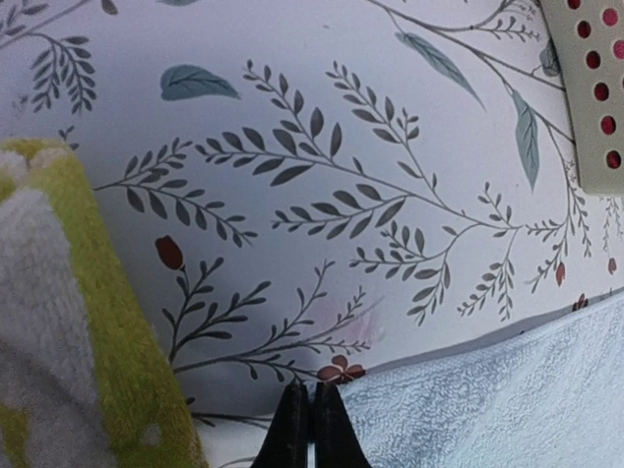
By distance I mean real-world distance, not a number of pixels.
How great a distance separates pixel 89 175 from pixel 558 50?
0.641 feet

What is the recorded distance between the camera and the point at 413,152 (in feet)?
0.331

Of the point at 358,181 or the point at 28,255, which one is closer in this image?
the point at 28,255

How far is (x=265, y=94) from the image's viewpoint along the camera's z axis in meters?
0.090

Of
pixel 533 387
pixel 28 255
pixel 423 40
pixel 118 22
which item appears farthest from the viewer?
pixel 533 387

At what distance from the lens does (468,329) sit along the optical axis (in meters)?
0.110

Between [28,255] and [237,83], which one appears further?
[237,83]

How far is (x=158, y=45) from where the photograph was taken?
8.2 centimetres

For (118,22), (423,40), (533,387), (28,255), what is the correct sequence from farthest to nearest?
(533,387) > (423,40) > (118,22) > (28,255)

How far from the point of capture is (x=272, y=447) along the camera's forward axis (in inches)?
2.46

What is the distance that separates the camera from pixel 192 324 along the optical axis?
0.292 ft

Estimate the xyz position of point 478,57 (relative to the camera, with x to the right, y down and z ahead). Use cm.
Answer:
(6.4, -6.7, 10.6)

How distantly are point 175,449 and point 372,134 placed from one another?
10.9 cm

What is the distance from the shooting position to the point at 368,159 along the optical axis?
0.098 m

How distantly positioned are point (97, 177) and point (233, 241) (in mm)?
44

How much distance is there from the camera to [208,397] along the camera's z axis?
0.299 feet

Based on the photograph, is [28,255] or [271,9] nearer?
[28,255]

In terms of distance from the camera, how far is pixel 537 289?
0.388ft

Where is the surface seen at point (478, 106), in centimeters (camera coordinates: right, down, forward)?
(6.1, -4.6, 10.6)

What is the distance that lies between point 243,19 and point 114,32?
4.1cm

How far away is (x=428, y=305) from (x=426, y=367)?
0.023m

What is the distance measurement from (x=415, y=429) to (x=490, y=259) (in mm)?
69

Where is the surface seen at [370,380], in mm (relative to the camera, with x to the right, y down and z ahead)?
(19, 48, 102)
